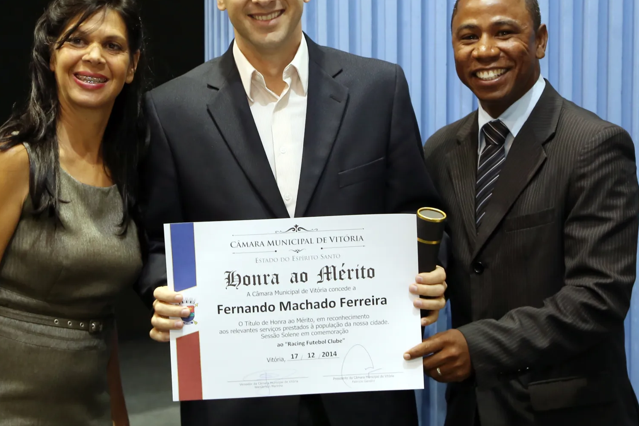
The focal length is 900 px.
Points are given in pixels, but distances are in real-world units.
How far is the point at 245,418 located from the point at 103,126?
69 centimetres

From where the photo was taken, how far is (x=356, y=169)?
1776 mm

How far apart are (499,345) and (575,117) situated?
50cm

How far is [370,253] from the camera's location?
1.69 meters

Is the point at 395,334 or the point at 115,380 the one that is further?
the point at 115,380

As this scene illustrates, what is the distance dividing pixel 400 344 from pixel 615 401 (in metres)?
0.52

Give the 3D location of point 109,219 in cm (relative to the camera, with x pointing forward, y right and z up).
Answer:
(187, -44, -1)

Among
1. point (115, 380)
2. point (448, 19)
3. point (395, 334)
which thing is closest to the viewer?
point (395, 334)

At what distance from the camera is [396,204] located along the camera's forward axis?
1852mm

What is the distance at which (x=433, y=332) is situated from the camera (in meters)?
2.55

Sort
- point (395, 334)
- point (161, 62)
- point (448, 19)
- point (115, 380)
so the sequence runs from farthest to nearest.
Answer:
point (161, 62)
point (448, 19)
point (115, 380)
point (395, 334)

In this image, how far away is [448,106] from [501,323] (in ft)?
3.00

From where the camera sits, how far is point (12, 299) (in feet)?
6.05

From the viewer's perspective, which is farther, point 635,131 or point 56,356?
point 635,131

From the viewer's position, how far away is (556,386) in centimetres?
186

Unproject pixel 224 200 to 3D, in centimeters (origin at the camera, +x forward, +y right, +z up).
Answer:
(175, -19, 2)

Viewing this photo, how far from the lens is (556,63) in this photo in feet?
8.11

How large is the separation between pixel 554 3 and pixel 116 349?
1.46 meters

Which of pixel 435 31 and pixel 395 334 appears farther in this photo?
pixel 435 31

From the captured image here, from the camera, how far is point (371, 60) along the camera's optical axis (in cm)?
188

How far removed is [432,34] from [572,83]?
0.40 metres

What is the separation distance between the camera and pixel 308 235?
1.66 meters

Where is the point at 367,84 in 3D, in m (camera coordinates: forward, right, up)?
(1.83, 0.10, 0.26)
